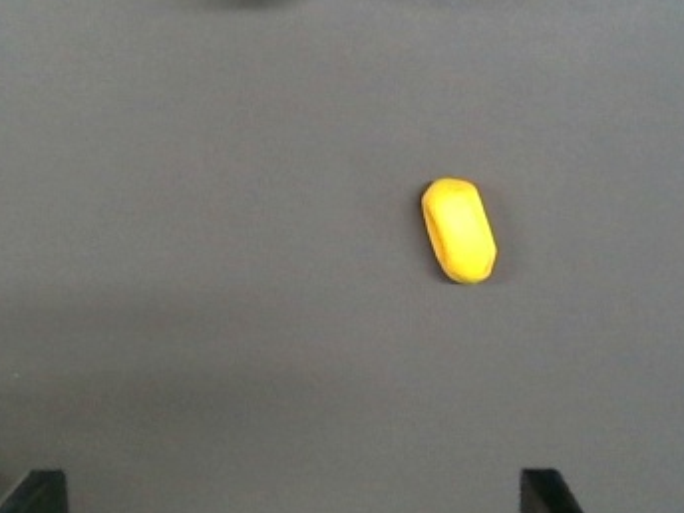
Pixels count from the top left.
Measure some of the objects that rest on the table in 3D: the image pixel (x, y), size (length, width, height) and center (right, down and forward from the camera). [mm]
- yellow object: [460, 233], [78, 44, 46], [88, -22, 584] mm

